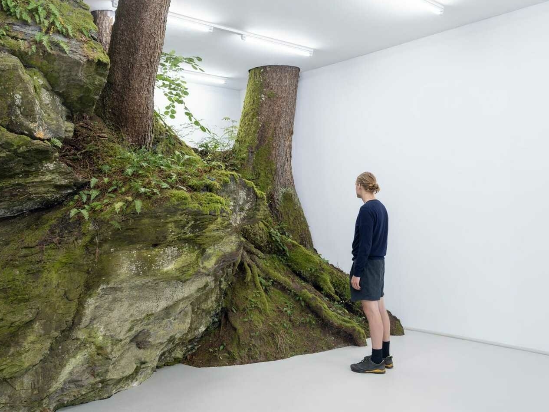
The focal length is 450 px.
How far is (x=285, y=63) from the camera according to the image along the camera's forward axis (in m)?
8.58

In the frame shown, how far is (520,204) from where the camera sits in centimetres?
599

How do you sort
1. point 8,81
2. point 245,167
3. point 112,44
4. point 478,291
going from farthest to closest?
point 245,167 → point 478,291 → point 112,44 → point 8,81

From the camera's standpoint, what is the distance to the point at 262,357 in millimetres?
5221

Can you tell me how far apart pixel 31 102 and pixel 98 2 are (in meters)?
3.44

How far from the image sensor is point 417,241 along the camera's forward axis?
7.10 meters

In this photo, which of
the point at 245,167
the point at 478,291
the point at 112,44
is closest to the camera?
the point at 112,44

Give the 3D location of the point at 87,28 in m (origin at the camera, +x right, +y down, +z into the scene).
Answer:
(-1.82, -1.73, 4.29)

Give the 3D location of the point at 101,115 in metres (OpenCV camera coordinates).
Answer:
(-1.94, -1.01, 4.95)

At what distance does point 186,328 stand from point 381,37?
5449 mm

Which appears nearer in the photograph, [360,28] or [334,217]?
[360,28]

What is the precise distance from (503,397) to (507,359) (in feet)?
4.43

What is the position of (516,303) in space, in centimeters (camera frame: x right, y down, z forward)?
(316, 128, 596)

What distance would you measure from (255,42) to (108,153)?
159 inches

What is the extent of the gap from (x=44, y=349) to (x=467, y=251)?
5.49m

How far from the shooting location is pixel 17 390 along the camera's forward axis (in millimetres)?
3476

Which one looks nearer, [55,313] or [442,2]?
[55,313]

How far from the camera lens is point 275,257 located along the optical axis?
6903mm

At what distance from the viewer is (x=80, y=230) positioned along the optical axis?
373cm

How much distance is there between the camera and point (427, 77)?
712 cm

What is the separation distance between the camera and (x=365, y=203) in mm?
5011

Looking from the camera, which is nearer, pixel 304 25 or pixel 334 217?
pixel 304 25

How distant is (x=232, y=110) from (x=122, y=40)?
615cm
